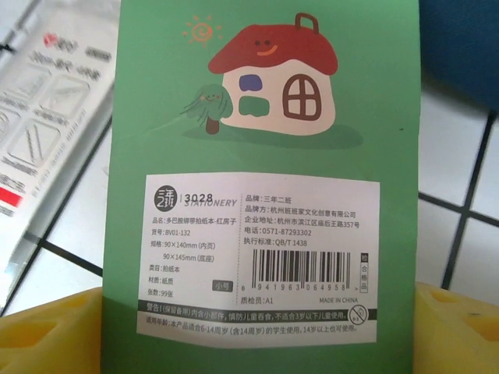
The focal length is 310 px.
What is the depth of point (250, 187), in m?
0.07
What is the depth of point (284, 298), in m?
0.07
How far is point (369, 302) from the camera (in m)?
0.08
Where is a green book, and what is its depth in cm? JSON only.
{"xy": [260, 255], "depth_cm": 7.2}
